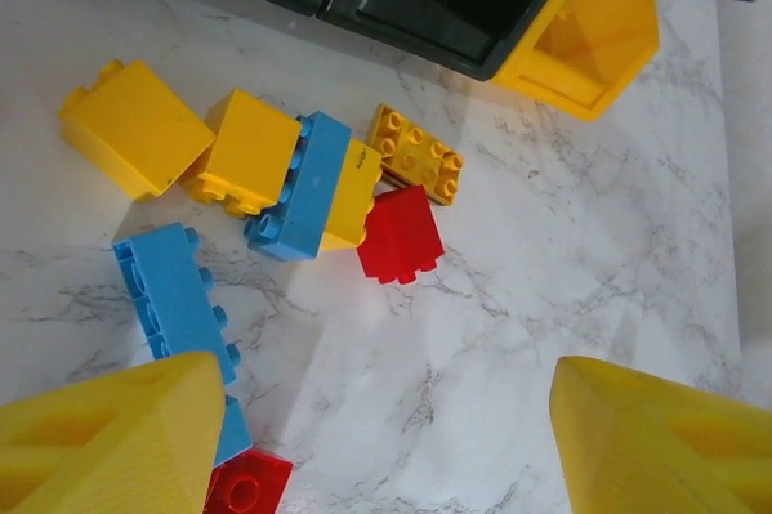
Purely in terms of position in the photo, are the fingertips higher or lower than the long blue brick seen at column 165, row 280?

lower

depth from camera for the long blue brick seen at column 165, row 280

17.7 cm

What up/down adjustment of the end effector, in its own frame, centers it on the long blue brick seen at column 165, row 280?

down by 3.2 cm

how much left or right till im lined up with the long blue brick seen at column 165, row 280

left by 7.9 cm

